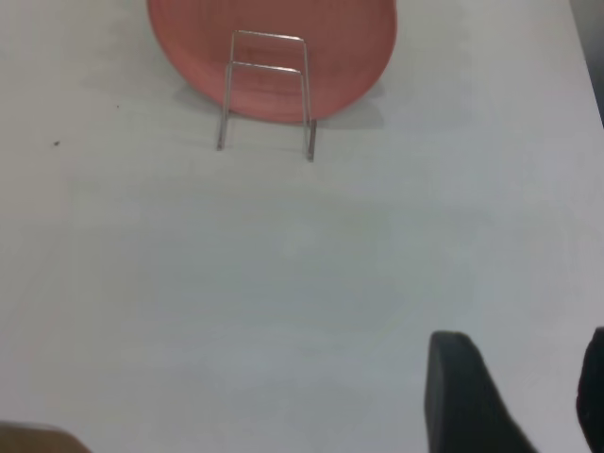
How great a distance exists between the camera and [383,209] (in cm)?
50.2

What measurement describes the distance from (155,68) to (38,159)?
0.14 metres

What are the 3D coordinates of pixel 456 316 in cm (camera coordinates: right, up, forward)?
(12.6, -6.7, 45.5)

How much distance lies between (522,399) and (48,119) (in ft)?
1.53

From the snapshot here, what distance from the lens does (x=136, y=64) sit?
1.882 feet

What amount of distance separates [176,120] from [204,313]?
7.81 inches

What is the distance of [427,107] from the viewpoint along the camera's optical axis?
565 millimetres

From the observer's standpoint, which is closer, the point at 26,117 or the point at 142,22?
the point at 26,117

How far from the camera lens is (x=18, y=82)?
55.5 centimetres

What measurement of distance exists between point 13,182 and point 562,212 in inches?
18.78

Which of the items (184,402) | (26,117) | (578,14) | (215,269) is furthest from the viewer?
(578,14)

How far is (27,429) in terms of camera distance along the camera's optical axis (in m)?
0.40

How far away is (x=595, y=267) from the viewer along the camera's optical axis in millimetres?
483

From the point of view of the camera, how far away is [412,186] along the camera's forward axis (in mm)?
516

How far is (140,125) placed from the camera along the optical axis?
53.5 cm

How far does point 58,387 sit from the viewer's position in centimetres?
41.3

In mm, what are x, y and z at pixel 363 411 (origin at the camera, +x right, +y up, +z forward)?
(48, -130, 414)

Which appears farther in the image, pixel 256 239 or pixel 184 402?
pixel 256 239

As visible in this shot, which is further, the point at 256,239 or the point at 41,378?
the point at 256,239

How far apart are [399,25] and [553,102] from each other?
17.8 centimetres

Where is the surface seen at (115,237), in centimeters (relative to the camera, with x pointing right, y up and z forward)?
(-15.0, -0.5, 47.6)

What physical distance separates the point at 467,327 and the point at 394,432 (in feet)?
0.34

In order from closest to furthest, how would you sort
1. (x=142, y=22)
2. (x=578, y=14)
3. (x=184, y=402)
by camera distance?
1. (x=184, y=402)
2. (x=142, y=22)
3. (x=578, y=14)
